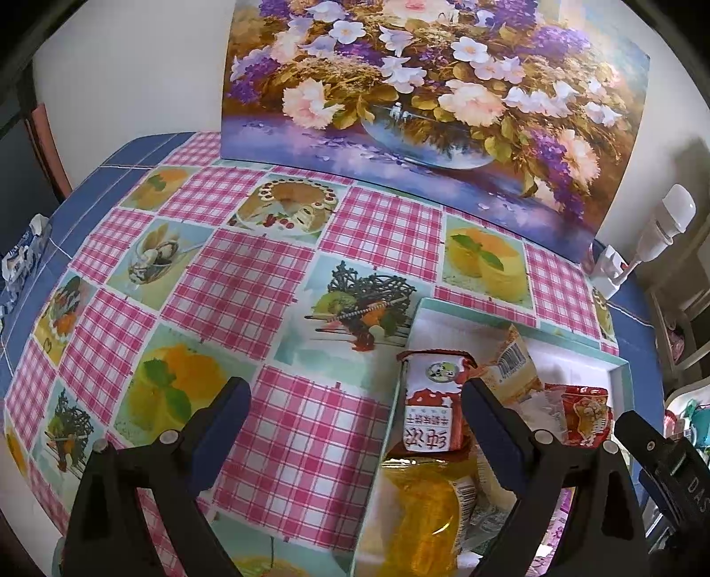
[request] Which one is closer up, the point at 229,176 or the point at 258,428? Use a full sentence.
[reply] For the point at 229,176 versus the point at 258,428, closer to the camera is the point at 258,428.
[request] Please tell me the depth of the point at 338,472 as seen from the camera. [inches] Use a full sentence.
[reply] In camera coordinates, the point at 338,472 has a depth of 6.7 inches.
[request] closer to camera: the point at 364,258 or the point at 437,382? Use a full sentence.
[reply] Of the point at 364,258 and the point at 437,382, the shallower in depth is the point at 437,382.
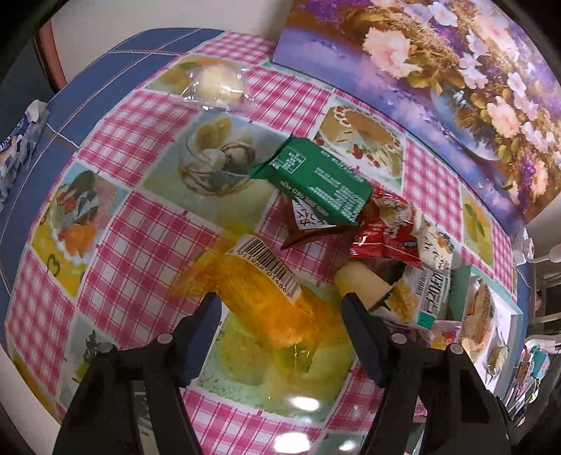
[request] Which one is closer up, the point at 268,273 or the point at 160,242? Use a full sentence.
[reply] For the point at 268,273 versus the point at 160,242, closer to the camera is the point at 268,273.
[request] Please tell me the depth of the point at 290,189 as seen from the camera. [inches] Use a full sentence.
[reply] In camera coordinates, the point at 290,189 has a depth of 5.8 inches.
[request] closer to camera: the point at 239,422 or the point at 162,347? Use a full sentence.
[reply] Of the point at 239,422 and the point at 162,347, the shallower in depth is the point at 162,347.
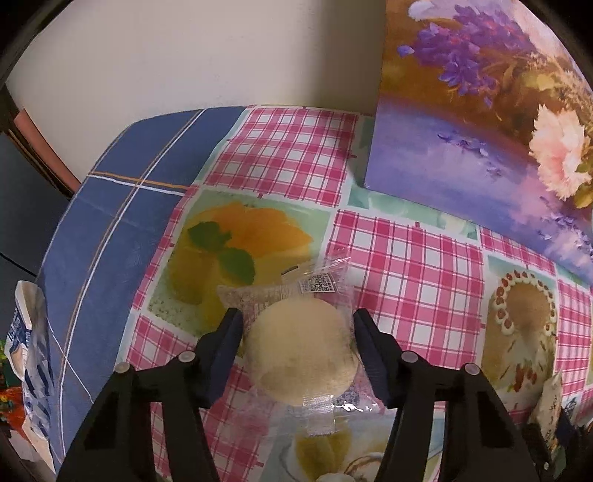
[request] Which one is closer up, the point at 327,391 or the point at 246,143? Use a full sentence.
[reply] For the point at 327,391 versus the point at 246,143, closer to the camera is the point at 327,391.
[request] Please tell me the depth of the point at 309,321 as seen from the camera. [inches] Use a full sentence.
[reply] In camera coordinates, the point at 309,321 has a depth of 4.1 inches.
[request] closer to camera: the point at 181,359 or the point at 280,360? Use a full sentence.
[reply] Of the point at 181,359 and the point at 280,360, the shallower in depth is the point at 181,359.
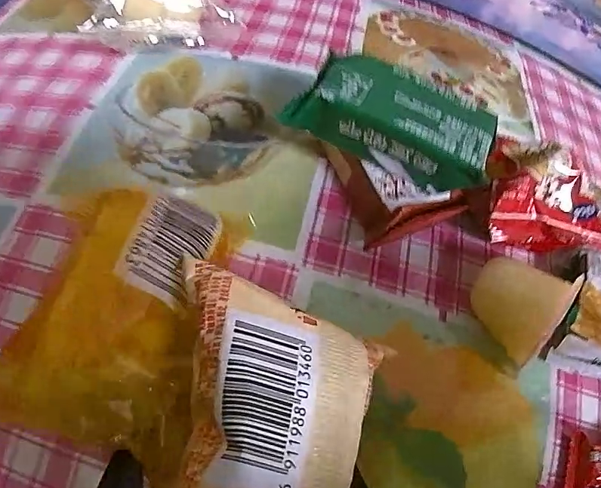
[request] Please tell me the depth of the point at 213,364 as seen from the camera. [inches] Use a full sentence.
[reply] In camera coordinates, the point at 213,364 has a depth of 3.6 inches.
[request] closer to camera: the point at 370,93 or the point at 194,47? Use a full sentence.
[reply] Of the point at 370,93 and the point at 194,47, the shallower in depth is the point at 370,93.
